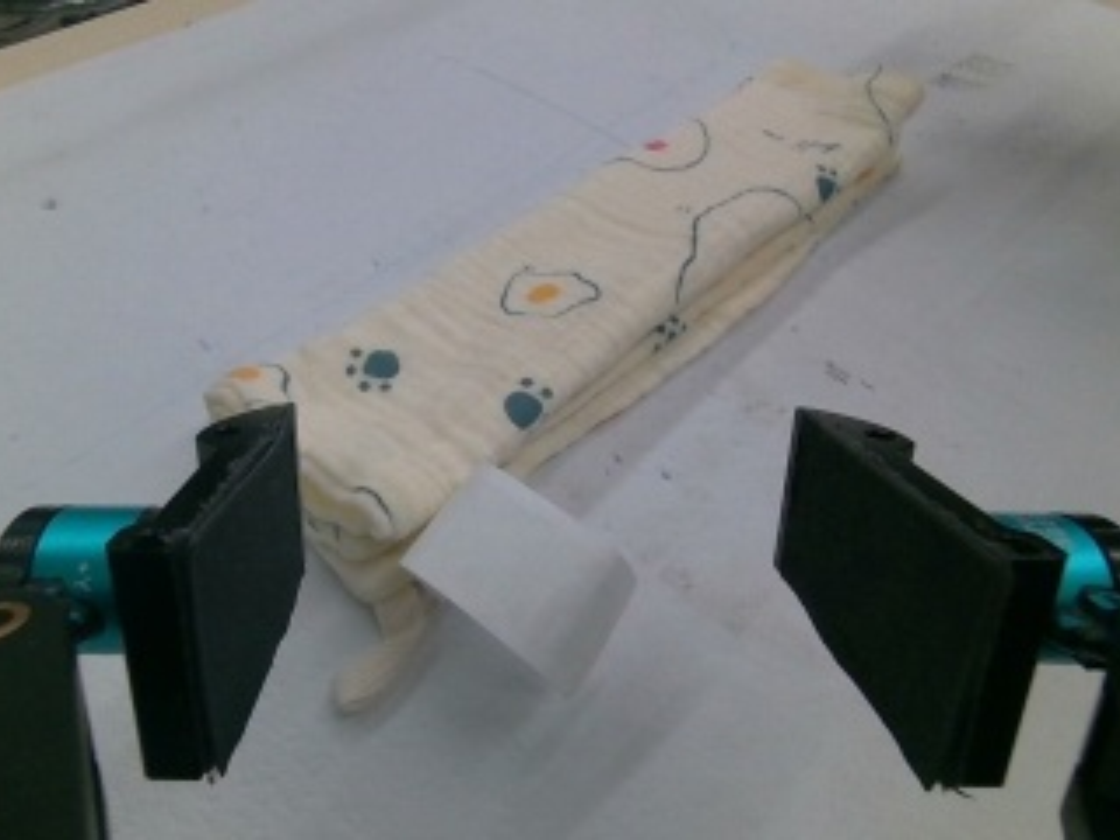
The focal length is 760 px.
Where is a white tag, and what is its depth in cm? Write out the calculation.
Position in the image: (533, 575)
Edges: (444, 504), (608, 636)
Size in pixels = sqrt((608 - 444)**2 + (636 - 504)**2) = 211 px
Actual size ~ 4.4 cm
Depth = focal length * actual size / size in pixels = 760 * 4.4 / 211 = 15.8 cm
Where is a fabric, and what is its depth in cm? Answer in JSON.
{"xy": [523, 344], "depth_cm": 20.7}
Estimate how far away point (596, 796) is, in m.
0.16
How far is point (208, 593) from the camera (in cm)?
7.3
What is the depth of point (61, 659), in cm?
6.1
